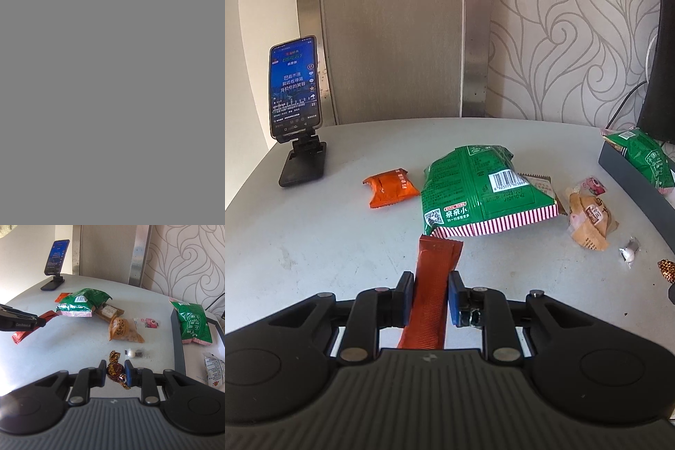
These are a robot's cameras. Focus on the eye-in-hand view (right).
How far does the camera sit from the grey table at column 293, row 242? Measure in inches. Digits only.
9.0
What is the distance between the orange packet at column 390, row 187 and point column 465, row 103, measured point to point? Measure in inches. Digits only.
13.5
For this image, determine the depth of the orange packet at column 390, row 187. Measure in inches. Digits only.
10.4
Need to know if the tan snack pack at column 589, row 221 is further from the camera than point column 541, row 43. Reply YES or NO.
NO
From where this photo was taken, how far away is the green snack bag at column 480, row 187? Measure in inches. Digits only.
8.2
